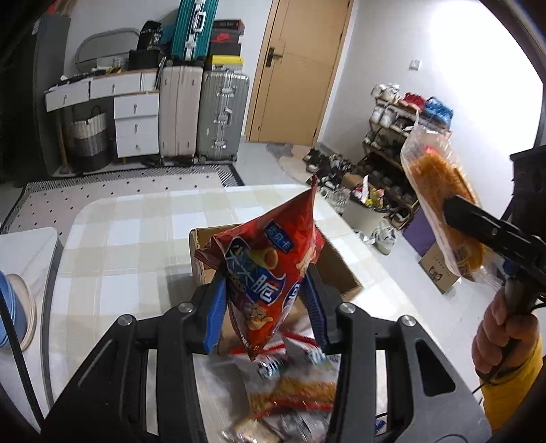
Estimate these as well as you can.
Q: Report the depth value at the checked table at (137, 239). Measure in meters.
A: 0.46m
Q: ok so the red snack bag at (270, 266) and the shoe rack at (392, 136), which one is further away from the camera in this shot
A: The shoe rack
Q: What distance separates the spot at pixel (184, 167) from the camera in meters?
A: 1.92m
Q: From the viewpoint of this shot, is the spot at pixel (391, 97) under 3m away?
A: Yep
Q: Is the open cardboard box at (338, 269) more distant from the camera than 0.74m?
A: Nope
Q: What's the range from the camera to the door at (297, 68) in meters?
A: 2.17m
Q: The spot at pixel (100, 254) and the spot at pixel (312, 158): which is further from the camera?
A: The spot at pixel (312, 158)
